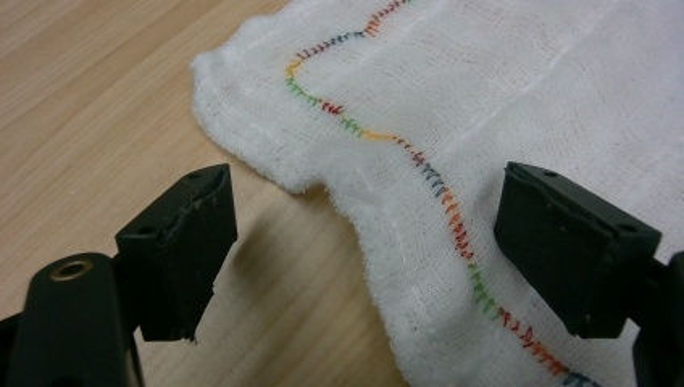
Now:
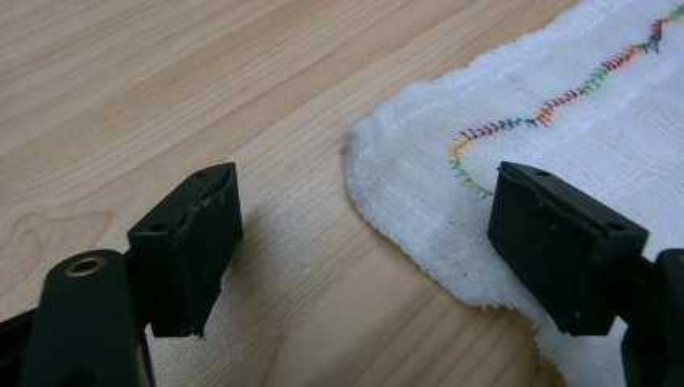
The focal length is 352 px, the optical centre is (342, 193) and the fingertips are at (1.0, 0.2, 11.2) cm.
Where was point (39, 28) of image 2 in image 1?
out of view
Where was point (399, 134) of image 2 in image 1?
[239, 64]
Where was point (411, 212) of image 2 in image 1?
[246, 126]
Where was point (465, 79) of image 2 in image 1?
[302, 8]
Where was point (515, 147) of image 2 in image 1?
[343, 58]
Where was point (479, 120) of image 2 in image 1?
[313, 40]
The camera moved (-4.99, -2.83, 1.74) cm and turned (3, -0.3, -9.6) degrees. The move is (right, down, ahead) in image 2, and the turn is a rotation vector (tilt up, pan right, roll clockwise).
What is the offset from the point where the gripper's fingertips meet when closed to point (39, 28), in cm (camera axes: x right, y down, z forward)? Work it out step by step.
Same point in image 1: out of view, so can't triangulate
Depth by eye ≈ 13.7 cm
Right of the camera = (x - centre x) × depth / focal length = (39 - 342) × 13.7 / 352 = -11.8 cm
Down from the camera = (y - centre y) × depth / focal length = (28 - 193) × 13.7 / 352 = -6.4 cm
Offset = (right, down, depth) - fingertips = (-11.8, -6.4, 13.7) - (1.0, 0.2, 11.2) = (-12.8, -6.6, 2.5) cm
Between the fingers? no
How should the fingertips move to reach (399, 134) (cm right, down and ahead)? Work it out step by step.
Same point in image 1: (239, 64)
Lens distortion: small
With the camera's turn undone = (239, 64) rotated by (-3, 0.3, 9.6) degrees = (264, 70)
Shift in x = 264 - 399 = -135 px
Pixels from centre = 264 - 342 = -78 px
Depth = (focal length × move right - pixels from centre × move ahead) / shift = (352 × (-4.99) - (-78) × 1.74) / (-135) = (-1756.48 - (-135.72)) / (-135) = -1620.76 / (-135) = 12.0 cm
Right of the camera = (x - centre x) × depth / focal length = (399 - 342) × 12.0 / 352 = 1.9 cm
Down from the camera = (y - centre y) × depth / focal length = (134 - 193) × 12.0 / 352 = -2.0 cm
Offset = (right, down, depth) - fingertips = (1.9, -2.0, 12.0) - (1.0, 0.2, 11.2) = (0.9, -2.2, 0.8) cm
Between the fingers? no
